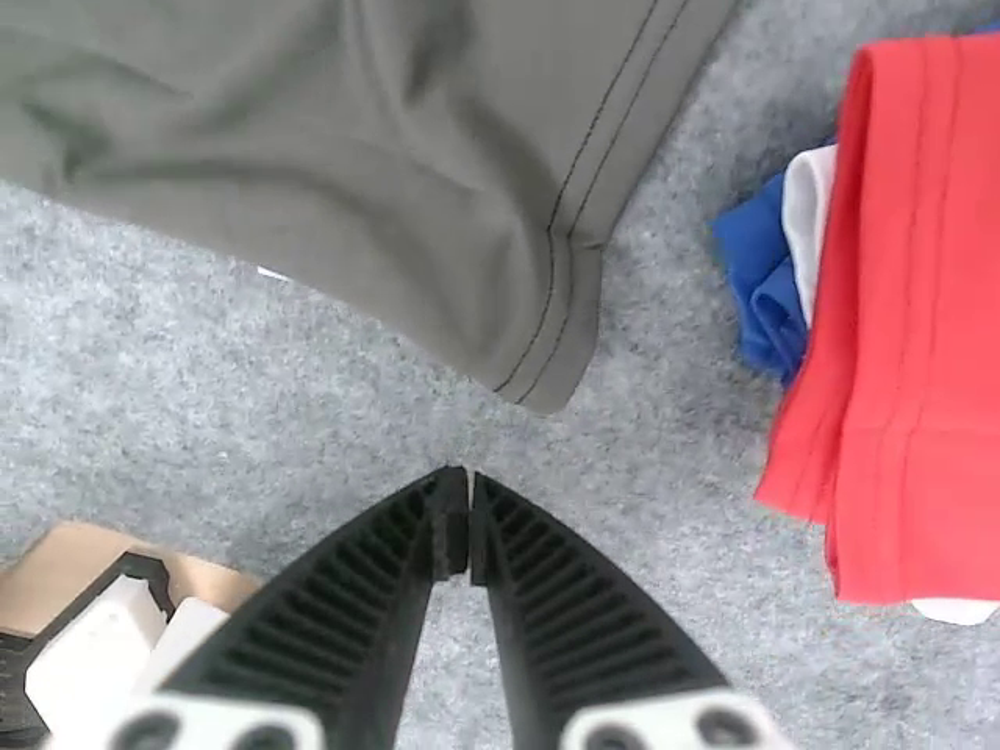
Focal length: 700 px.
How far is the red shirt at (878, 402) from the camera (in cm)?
18.5
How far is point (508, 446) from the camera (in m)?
0.238
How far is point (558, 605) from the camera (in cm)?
9.7
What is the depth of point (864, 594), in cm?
20.1
